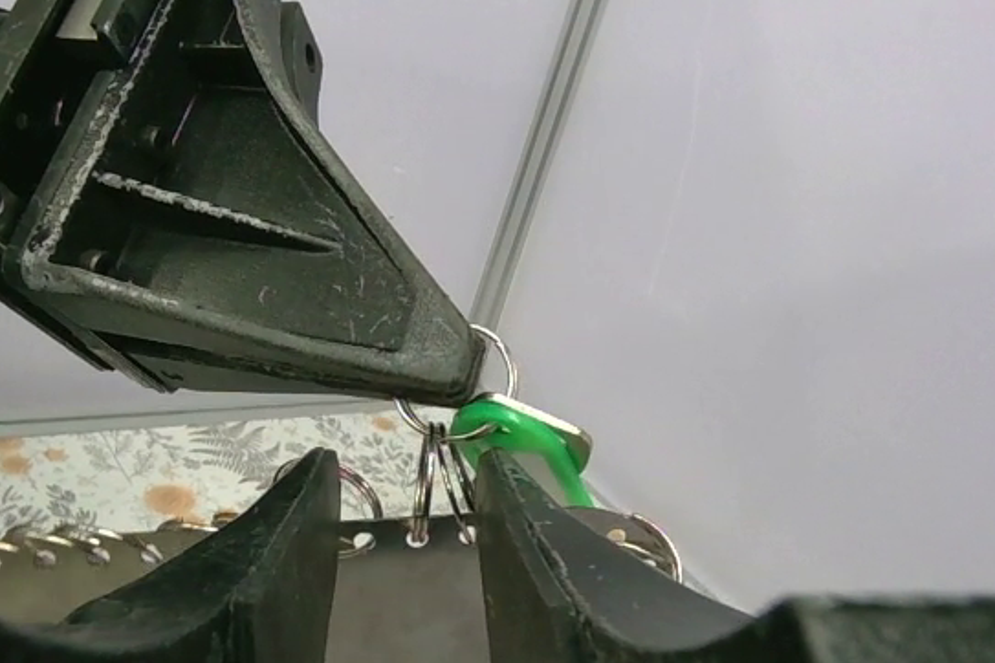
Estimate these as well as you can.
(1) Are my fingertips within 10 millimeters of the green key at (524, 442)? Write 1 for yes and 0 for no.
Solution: 0
